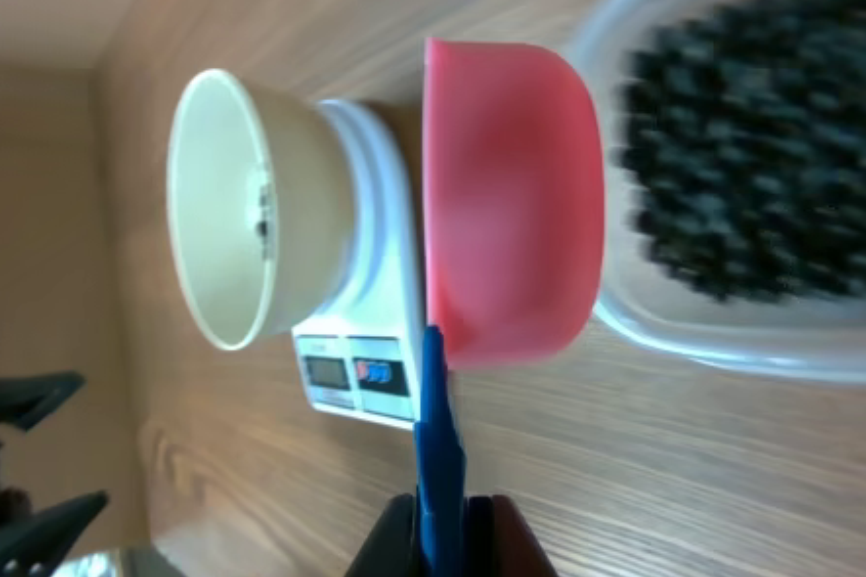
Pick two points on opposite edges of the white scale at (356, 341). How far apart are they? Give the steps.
Real span ≈ 21.2 cm
Edges: (352, 416), (370, 112)
Span in the image = sqrt((370 - 352)^2 + (416 - 112)^2) = 305 px
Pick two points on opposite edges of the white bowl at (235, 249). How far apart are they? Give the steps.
Real span ≈ 13.5 cm
Edges: (259, 88), (259, 335)
Span in the image = 335 - 88 = 247 px
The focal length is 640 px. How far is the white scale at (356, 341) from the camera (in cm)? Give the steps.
Distance = focal length * real span / span in the image = 640 * 21.2 / 305 = 44.5 cm
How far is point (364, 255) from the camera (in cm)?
38.4
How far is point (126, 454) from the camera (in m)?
1.055
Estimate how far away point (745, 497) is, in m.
0.256
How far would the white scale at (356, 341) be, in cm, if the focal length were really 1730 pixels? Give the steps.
Distance = focal length * real span / span in the image = 1730 * 21.2 / 305 = 120.2 cm
